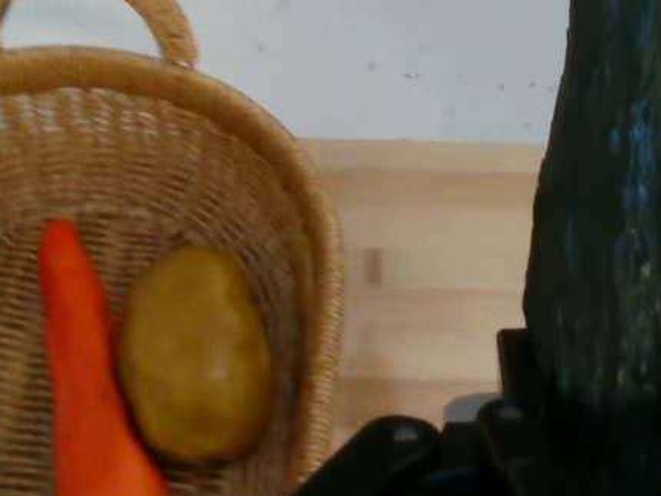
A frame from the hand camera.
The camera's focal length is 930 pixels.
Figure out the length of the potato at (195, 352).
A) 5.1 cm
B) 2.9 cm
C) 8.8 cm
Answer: C) 8.8 cm
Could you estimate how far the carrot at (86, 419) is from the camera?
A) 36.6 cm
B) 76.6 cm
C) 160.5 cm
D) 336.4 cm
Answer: A) 36.6 cm
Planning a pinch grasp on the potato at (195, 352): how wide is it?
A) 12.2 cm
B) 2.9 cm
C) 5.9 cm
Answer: C) 5.9 cm
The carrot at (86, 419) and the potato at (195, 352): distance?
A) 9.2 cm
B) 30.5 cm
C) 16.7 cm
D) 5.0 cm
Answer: D) 5.0 cm
